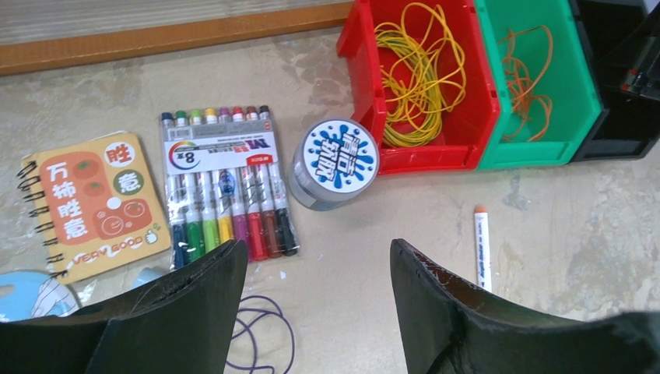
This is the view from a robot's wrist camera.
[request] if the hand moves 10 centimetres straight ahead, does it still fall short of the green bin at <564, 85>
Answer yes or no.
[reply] Yes
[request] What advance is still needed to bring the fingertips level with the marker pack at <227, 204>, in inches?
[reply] Looks like 4.0 inches.
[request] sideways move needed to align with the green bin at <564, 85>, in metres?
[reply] Close to 0.252 metres to the right.
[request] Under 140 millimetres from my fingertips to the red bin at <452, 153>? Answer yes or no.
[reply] No
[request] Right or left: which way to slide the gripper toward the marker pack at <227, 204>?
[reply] Left, no doubt.
